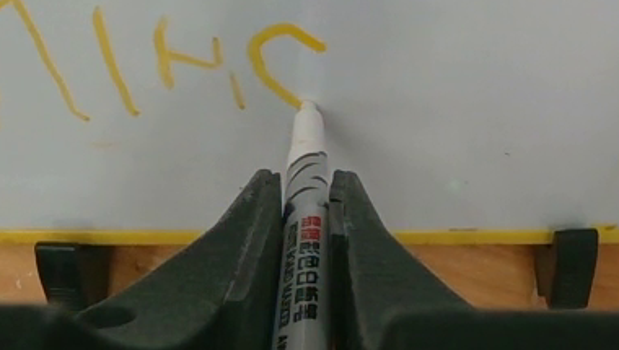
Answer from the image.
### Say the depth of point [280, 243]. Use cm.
12.4

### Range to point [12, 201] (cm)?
21.9

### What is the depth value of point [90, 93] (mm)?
193

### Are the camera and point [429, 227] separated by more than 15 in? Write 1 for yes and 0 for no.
0

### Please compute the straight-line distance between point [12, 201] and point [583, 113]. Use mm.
171

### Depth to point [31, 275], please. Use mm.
249

